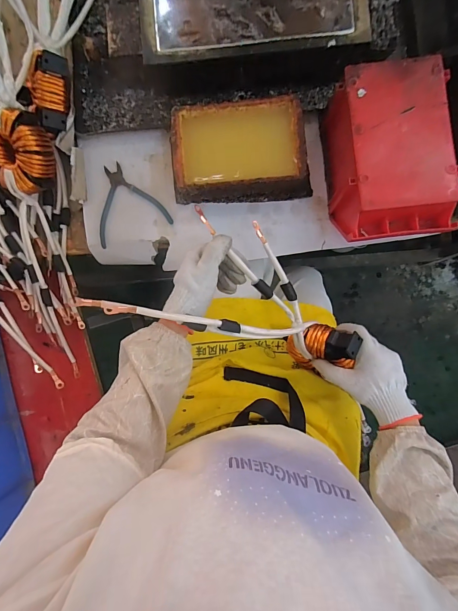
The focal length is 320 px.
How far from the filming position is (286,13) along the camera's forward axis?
0.51m

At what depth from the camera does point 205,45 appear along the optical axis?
50.2cm

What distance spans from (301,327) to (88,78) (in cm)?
58.1

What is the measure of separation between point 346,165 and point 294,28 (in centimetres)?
22.6

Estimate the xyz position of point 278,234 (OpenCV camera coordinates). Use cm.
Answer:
(8.5, -11.9, 55.2)

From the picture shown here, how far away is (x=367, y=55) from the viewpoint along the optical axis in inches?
20.07

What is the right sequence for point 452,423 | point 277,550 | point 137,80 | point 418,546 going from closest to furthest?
point 277,550, point 418,546, point 137,80, point 452,423

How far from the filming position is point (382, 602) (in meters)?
0.19

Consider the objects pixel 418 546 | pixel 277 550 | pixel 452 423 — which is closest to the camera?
pixel 277 550

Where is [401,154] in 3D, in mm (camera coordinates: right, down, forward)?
(230, -200, 437)

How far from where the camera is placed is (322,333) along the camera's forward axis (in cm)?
47.3

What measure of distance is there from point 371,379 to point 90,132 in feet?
2.01

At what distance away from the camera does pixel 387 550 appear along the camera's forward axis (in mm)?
228

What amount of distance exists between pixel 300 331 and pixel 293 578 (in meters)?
0.32

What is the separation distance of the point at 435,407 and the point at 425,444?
3.627 ft

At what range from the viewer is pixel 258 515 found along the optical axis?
0.23 meters

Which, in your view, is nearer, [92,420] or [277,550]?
[277,550]

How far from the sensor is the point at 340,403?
0.53 meters

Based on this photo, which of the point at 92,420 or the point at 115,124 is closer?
the point at 92,420

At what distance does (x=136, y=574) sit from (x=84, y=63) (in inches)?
29.38

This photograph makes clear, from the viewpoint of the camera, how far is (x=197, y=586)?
0.18 meters

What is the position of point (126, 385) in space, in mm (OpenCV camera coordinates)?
(-124, 97, 387)

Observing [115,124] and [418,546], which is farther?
[115,124]
